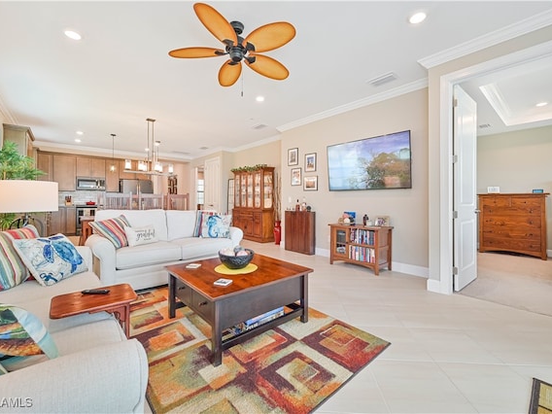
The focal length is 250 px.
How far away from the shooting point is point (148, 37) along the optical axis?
251 cm

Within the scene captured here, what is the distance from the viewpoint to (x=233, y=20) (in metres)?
2.28

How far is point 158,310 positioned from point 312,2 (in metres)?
3.07

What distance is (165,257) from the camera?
3046 millimetres

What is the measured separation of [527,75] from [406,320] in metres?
3.53

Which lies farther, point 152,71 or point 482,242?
point 482,242

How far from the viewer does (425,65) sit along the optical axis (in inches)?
118

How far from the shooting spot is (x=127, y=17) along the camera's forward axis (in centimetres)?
223

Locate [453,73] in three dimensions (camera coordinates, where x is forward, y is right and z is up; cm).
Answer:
(281, 198, 150)

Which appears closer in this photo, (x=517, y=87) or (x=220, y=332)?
(x=220, y=332)

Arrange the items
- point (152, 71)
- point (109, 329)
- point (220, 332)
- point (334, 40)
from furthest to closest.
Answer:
point (152, 71) > point (334, 40) > point (220, 332) > point (109, 329)

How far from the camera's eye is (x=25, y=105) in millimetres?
4311

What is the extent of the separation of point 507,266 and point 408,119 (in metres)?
2.93

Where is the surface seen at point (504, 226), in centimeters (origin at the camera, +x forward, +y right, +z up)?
(500, 455, -40)

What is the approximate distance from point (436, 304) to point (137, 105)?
517 centimetres

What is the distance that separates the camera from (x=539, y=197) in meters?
4.64

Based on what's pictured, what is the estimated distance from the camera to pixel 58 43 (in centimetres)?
259

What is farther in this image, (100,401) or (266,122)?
(266,122)

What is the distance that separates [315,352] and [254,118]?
434cm

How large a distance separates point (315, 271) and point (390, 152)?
2123mm

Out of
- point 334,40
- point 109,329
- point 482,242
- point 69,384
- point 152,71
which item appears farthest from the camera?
point 482,242

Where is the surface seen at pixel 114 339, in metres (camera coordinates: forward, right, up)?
(1.21, -0.78, -0.64)

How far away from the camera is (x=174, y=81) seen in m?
3.43
